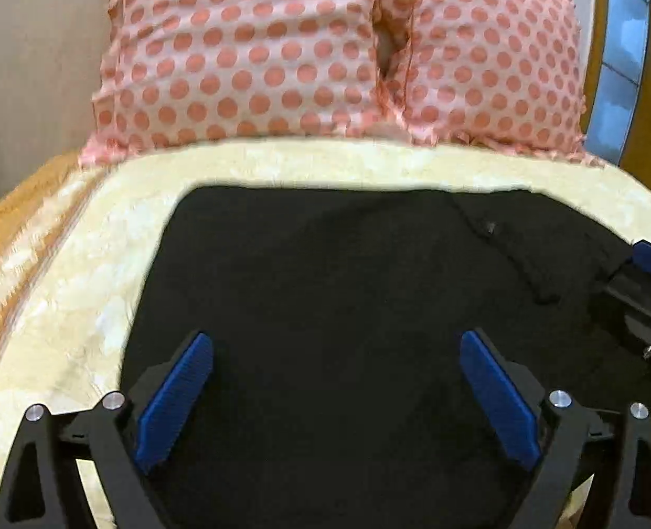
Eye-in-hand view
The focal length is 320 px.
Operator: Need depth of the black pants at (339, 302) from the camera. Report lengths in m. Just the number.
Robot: 0.153
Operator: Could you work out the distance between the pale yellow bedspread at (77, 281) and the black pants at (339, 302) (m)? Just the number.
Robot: 0.199
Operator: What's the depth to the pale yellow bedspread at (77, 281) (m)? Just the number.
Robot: 0.192
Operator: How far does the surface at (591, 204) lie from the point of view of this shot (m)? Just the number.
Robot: 0.319
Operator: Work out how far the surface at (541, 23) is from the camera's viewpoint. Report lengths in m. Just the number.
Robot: 0.341
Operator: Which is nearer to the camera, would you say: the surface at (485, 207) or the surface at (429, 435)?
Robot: surface at (429, 435)
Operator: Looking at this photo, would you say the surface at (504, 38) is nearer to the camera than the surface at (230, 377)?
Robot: No
